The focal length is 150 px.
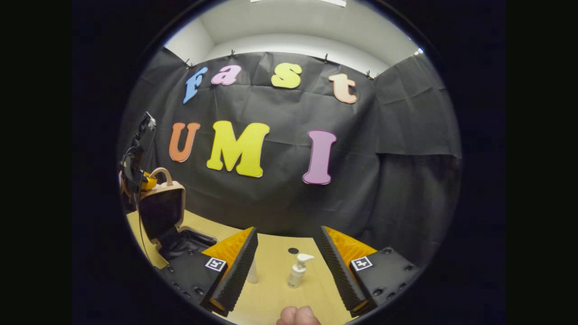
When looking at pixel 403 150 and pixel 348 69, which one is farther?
pixel 348 69

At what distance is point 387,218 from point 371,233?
18.1 centimetres

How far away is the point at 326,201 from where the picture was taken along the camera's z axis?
78.1 centimetres

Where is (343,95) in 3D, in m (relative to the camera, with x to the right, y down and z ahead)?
(0.366, -0.541, 0.803)

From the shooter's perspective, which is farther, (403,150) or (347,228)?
(347,228)

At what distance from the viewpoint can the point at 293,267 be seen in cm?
32.1

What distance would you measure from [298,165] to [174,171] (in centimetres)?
83.6

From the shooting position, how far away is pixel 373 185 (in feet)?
2.71

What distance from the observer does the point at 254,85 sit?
76.5cm

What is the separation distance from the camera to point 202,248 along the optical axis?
1.333 ft

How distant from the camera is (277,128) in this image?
2.486 ft

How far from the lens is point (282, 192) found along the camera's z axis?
2.453 feet

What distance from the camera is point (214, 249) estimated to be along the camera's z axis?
0.09 meters

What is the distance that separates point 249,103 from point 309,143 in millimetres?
462

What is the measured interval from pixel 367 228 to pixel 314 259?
510 millimetres

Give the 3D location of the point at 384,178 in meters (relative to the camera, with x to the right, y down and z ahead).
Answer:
(0.635, 0.104, 0.799)
